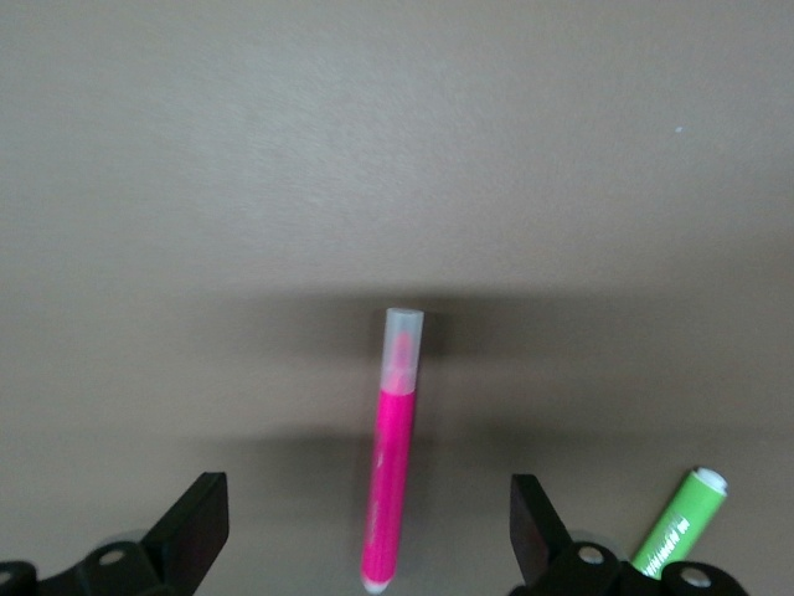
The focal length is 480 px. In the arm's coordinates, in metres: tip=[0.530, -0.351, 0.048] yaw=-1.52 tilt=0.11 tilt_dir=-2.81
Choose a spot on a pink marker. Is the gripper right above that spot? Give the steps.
Pink marker: at (395, 463)
Spot straight below the gripper: (374, 424)
Offset right in the picture ≈ 0.009 m
Offset up in the picture ≈ -0.017 m
Picture right, in the arm's axes = (cos(yaw), sin(yaw)) = (cos(-1.52), sin(-1.52)) = (0.051, -0.999)
Picture up, in the arm's axes = (-sin(yaw), cos(yaw)) = (0.999, 0.051)
Move = offset right × picture right + offset up × picture up = 0.009 × (0.051, -0.999) + (-0.017) × (0.999, 0.051) = (-0.017, -0.010) m
New position = tip + move = (0.530, -0.351) + (-0.017, -0.010) = (0.513, -0.361) m
Length of the move = √((-0.017)² + (-0.010)²) = 0.01972 m
Lined up (within 0.02 m)? 0.01972 < 0.02, so yes
